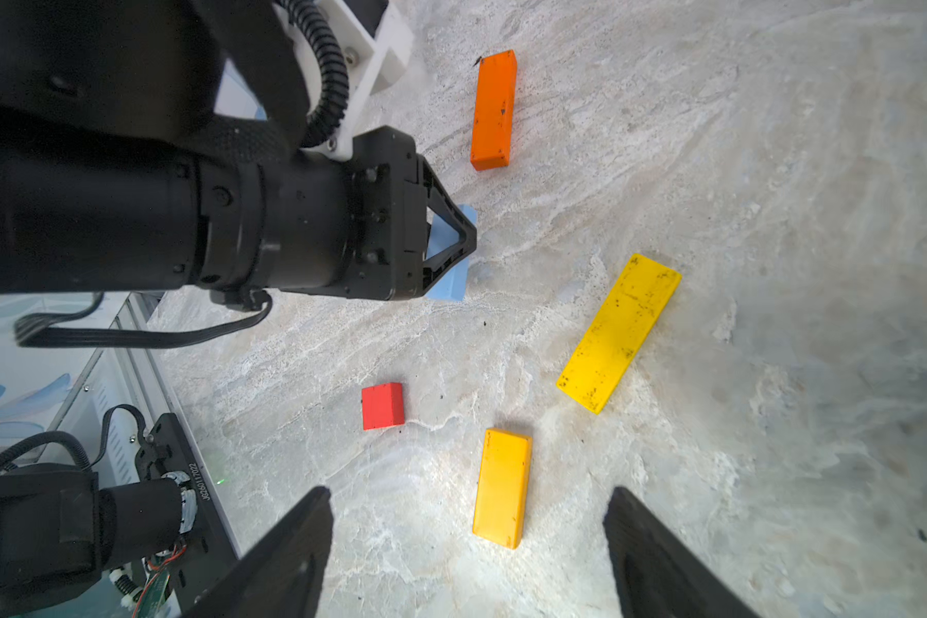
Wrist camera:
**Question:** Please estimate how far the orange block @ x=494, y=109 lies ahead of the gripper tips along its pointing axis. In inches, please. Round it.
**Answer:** Close to 10 in.

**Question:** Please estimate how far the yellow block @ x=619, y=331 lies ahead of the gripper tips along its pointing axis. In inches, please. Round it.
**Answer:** Close to 5 in.

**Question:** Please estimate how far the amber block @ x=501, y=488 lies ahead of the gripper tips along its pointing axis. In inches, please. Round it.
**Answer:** Close to 3 in.

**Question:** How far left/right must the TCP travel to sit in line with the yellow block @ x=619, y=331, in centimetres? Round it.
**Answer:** It comes to 9 cm to the right.

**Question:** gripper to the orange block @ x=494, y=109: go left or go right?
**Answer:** Hmm, right.

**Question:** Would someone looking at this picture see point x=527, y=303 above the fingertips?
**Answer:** Yes.

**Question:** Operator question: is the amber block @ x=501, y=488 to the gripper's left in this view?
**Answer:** no

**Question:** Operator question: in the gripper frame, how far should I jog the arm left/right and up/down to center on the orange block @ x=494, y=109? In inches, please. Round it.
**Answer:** The gripper should go 1 in to the right and 4 in up.

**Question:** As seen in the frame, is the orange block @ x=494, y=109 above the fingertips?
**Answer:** Yes.

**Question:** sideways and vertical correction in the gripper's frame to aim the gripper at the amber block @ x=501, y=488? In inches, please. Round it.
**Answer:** Aligning the claw with the amber block @ x=501, y=488 in gripper coordinates takes 1 in to the right and 4 in down.

